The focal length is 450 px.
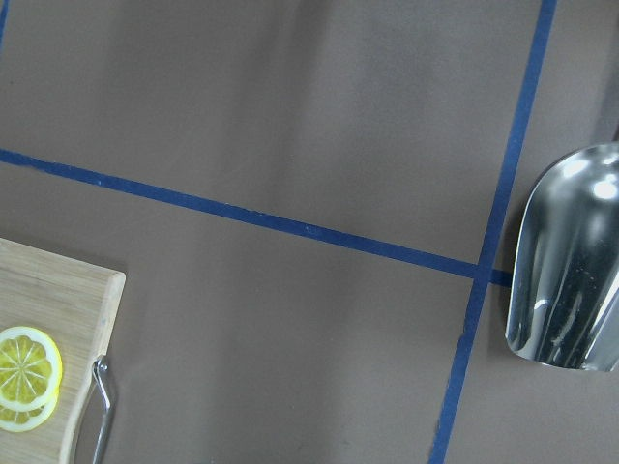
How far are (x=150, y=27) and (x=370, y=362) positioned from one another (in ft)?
0.972

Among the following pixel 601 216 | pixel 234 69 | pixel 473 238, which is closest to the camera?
pixel 601 216

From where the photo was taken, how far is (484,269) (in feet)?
1.009

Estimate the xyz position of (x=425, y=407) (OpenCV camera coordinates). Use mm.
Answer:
(79, 122, 309)

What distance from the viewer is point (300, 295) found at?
32.0 centimetres

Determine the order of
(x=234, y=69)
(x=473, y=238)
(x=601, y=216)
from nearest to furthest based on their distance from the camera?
(x=601, y=216), (x=473, y=238), (x=234, y=69)

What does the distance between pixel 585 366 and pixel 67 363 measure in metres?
0.346

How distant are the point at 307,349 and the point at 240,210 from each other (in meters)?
0.111

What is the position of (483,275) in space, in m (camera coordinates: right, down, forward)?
(0.118, 0.031, 0.307)

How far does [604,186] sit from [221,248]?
25.1 centimetres

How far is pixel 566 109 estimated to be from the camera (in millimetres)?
305

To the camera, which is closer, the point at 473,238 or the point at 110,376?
the point at 473,238

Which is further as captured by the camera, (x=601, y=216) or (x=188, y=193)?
(x=188, y=193)

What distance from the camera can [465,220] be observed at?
1.016 feet

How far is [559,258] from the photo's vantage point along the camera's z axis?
0.912ft

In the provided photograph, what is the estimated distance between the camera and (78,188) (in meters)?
0.339

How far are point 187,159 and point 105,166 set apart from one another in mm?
63

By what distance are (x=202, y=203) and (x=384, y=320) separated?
0.511 feet

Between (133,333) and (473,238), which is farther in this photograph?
(133,333)

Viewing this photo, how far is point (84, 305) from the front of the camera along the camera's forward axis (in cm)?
31.7

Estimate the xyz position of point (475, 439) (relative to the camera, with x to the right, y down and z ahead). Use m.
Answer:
(0.112, 0.143, 0.304)

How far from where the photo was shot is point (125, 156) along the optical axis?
0.336 m

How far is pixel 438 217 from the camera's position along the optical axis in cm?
31.2
